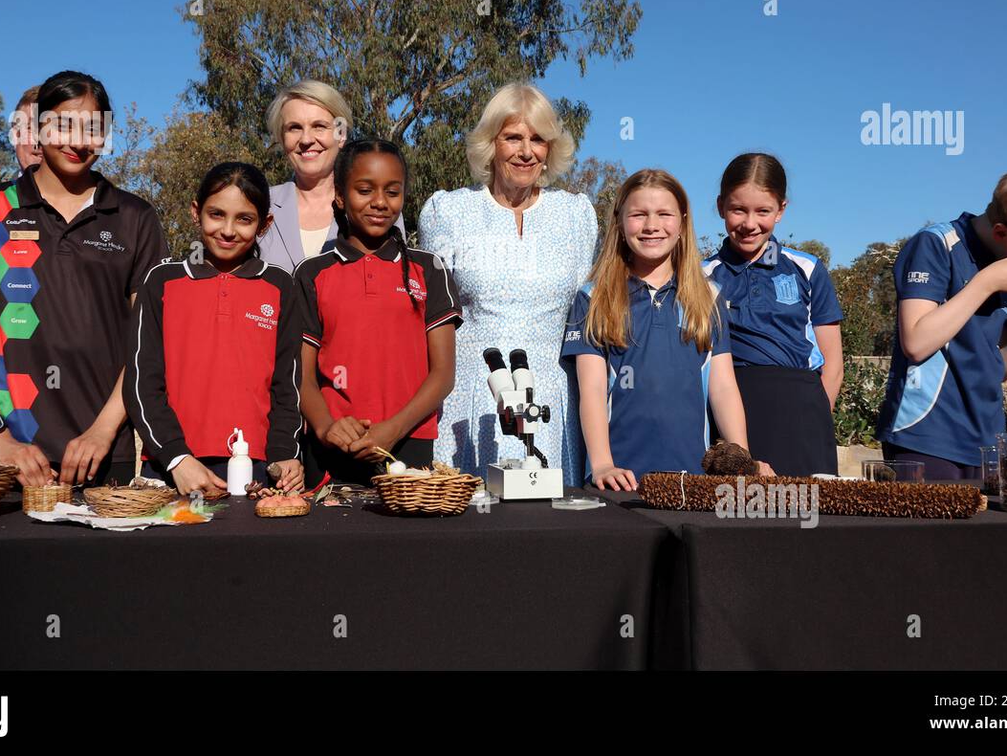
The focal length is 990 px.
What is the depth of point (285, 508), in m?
2.74
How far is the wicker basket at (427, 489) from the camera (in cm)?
270.7
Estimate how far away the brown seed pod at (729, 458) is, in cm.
298.6
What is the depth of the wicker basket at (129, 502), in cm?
263.9
